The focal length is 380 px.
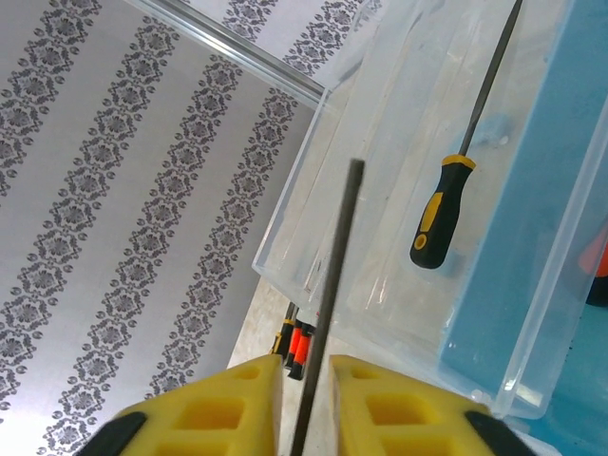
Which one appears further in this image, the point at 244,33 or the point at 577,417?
the point at 244,33

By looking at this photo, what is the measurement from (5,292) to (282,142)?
564 mm

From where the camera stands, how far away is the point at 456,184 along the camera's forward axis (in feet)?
0.62

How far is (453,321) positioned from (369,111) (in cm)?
42.3

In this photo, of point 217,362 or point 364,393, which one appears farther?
point 217,362

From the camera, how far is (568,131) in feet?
0.57

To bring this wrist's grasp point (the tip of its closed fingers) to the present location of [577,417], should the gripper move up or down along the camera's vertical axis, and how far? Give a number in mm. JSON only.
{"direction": "down", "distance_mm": 53}

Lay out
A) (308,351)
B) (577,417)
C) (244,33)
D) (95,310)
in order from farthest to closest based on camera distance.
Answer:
1. (244,33)
2. (95,310)
3. (308,351)
4. (577,417)

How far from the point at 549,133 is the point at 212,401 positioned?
186 millimetres

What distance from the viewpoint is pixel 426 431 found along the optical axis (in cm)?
5.8

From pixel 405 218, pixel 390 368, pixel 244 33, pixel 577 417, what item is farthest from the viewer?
pixel 244 33

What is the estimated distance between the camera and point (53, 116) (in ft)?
2.09

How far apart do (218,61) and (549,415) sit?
0.77m

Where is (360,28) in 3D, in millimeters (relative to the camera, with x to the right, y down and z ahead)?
(91, -328, 599)

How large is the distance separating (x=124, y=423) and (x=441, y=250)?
16.1 centimetres

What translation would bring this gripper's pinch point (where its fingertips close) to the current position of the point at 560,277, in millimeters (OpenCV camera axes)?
(78, -21, 20)

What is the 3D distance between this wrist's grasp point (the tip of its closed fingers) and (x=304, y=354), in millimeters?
350

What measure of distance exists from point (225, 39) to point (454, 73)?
1.696 ft

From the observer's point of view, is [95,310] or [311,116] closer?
[95,310]

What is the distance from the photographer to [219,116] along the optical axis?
749 mm

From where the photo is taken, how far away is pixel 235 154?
0.76m

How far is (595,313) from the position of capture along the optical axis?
0.18m

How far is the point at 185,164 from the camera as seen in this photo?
2.365 feet

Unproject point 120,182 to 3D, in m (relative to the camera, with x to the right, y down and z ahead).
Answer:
(-0.334, -0.089, 0.676)

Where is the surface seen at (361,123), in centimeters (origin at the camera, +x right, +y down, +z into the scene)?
(8.4, -15.8, 54.5)

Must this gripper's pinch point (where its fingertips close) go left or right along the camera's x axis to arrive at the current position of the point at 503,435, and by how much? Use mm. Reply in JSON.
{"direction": "right", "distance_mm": 30}

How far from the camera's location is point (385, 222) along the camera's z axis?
0.39 m
